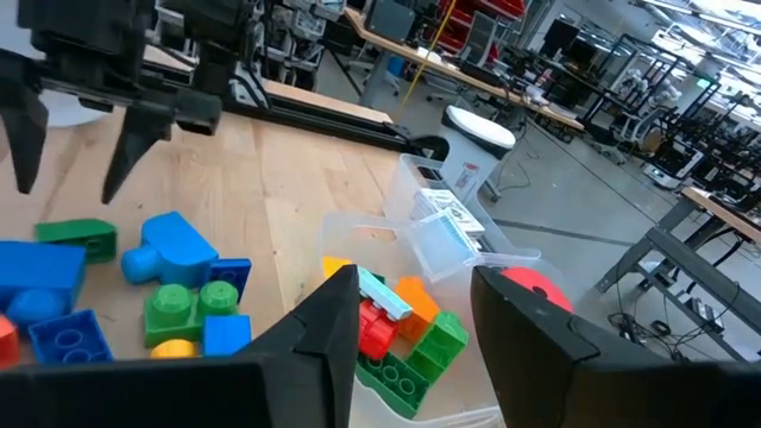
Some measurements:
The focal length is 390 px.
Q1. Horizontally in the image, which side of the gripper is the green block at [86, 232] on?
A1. Left

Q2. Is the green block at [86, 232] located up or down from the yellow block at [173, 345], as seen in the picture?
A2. Up

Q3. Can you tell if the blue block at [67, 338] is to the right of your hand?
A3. No

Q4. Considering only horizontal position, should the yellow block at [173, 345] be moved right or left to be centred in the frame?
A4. Right

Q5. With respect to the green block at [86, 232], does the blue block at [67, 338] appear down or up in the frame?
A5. Down

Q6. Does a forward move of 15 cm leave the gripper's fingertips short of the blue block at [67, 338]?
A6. No

